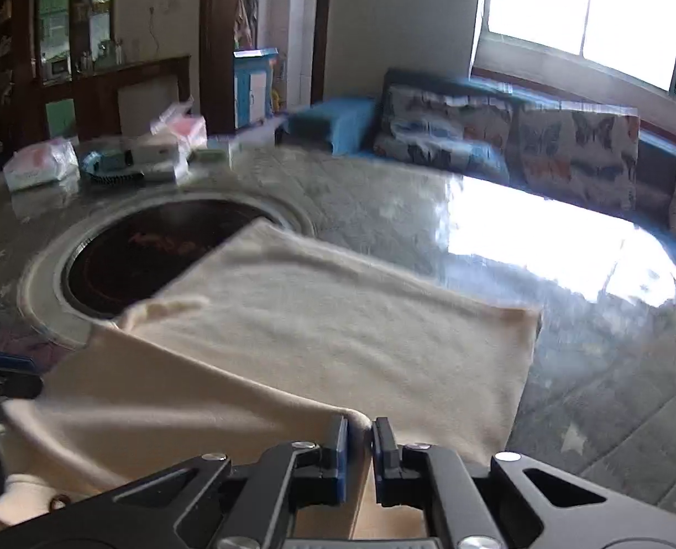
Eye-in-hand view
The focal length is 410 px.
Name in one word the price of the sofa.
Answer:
Unknown
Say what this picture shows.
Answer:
A dark gripper is holding a beige piece of fabric that lies on a shiny grey table in a room with a blue sofa.
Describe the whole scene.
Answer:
A beige cloth is spread over a glossy grey table, with a dark gripper pinching it near the bottom of the view. A dark round panel is set in the table, and a few packages and small items sit beyond it. In the background are a blue sofa with butterfly-patterned cushions, a bright window and wooden furniture.
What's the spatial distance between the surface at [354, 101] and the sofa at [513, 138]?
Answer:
Around 76.7 cm
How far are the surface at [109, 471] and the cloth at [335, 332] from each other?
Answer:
Around 17.8 cm
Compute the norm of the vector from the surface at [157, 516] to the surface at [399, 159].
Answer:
Around 175.2 cm
